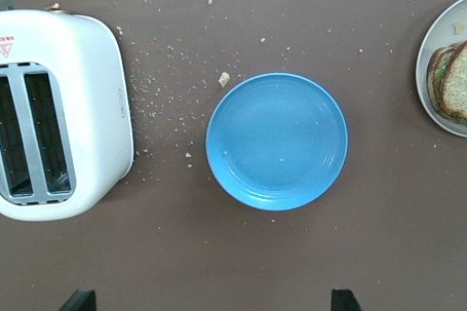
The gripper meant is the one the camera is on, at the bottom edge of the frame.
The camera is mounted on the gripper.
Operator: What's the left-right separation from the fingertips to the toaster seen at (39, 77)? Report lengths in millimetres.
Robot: Left 201 mm
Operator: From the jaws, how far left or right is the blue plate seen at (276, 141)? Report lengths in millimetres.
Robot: Right 61 mm
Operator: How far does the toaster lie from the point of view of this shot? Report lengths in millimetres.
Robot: 414 mm
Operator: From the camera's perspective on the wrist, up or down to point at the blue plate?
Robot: Up
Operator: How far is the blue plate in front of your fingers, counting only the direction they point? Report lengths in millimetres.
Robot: 416 mm
